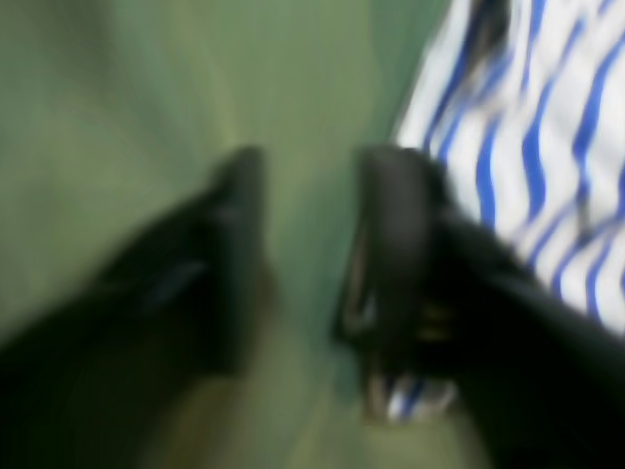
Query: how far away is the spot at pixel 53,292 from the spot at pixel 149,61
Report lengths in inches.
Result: 2.5 inches.
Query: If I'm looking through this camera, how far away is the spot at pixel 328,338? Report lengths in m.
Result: 0.169 meters.
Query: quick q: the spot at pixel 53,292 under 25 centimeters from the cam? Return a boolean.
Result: True
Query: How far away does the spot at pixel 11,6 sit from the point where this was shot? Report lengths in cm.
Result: 12.5 centimeters.
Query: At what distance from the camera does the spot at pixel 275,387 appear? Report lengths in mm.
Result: 164 millimeters.
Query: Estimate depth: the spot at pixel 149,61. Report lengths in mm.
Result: 138 millimeters.
